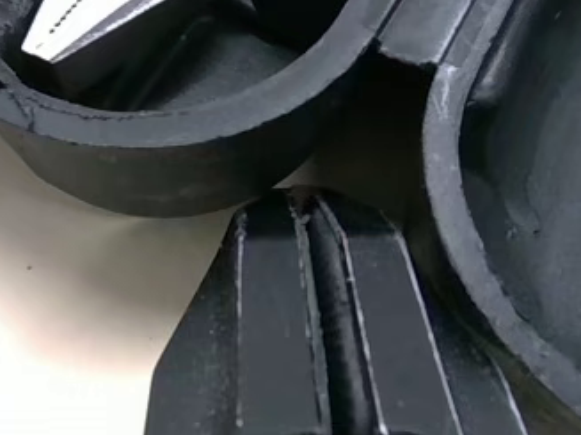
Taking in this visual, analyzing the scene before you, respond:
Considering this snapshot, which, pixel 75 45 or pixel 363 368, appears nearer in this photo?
pixel 363 368

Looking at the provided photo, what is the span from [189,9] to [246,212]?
32 mm

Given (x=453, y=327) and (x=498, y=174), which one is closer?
(x=453, y=327)

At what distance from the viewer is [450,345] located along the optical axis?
0.214ft

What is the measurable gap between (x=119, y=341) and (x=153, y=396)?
45 mm

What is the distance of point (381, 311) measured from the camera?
66 mm

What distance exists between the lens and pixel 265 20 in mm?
104

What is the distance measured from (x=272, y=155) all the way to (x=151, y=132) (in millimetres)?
16

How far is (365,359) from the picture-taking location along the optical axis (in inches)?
2.43

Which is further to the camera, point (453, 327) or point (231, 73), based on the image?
point (231, 73)

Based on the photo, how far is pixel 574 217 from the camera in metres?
0.10

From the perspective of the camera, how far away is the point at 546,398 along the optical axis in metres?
0.07

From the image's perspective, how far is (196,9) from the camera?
9.9 centimetres

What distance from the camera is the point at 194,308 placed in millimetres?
70

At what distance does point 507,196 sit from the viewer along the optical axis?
9.7 centimetres

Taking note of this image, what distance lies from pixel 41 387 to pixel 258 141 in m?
0.05

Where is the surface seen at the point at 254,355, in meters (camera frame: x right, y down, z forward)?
(-0.003, 0.012, 0.061)

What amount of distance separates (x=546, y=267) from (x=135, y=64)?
0.06 metres

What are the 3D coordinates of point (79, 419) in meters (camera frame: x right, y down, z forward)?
(-0.031, 0.029, 0.100)

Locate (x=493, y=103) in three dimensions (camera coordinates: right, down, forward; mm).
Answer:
(24, -13, 82)
